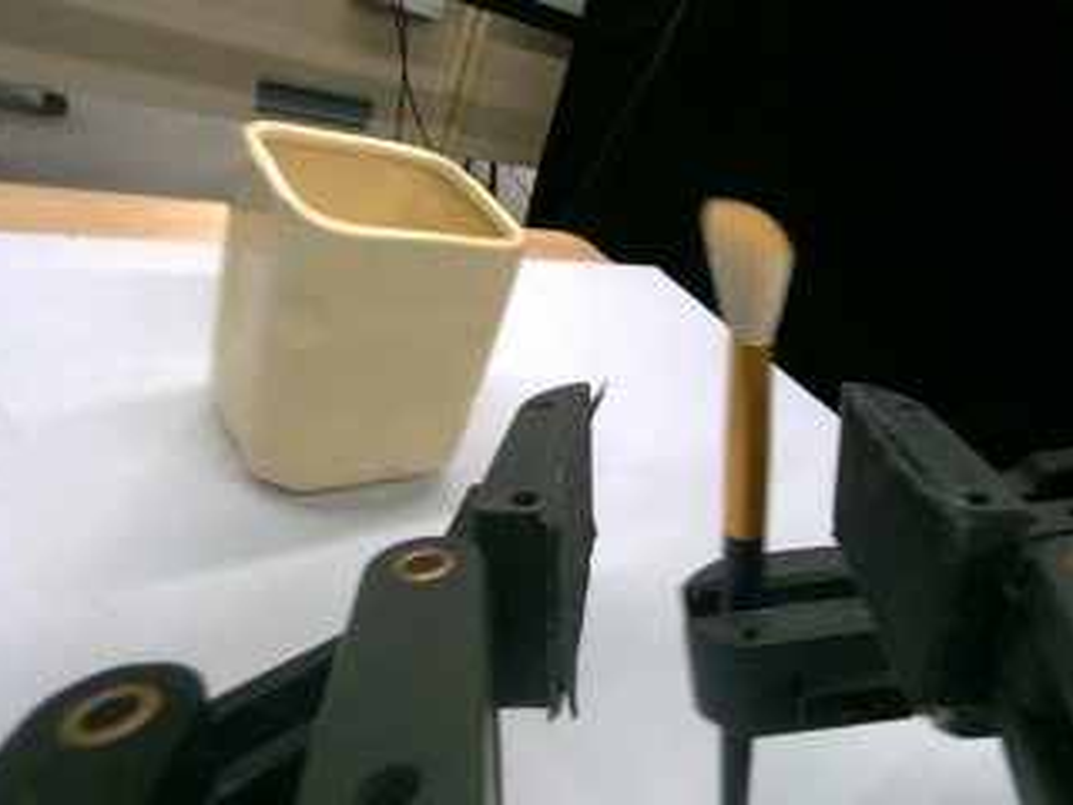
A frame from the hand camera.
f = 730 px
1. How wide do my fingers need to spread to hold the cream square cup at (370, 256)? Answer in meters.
0.093 m.
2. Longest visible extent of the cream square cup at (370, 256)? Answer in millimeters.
131 mm.
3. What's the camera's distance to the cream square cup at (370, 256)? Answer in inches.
8.3 in.
